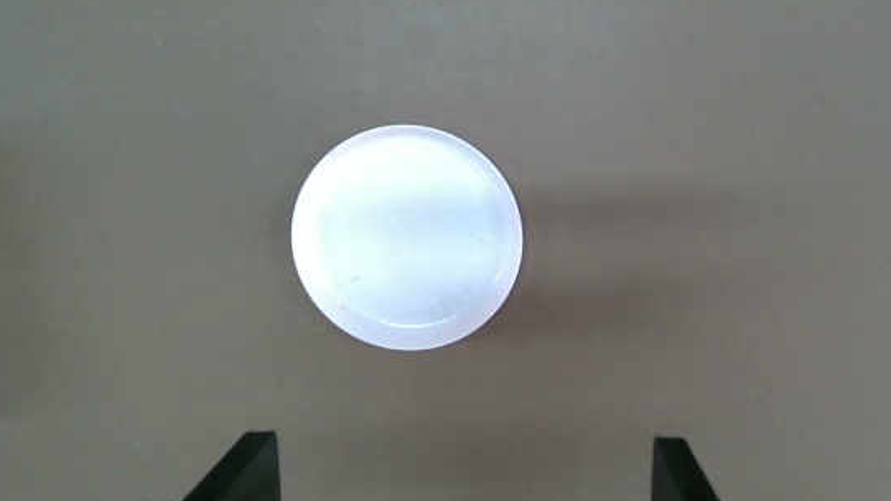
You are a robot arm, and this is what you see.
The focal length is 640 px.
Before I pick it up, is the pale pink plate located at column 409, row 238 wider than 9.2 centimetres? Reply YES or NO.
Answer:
YES.
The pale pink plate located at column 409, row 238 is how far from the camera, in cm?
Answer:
53
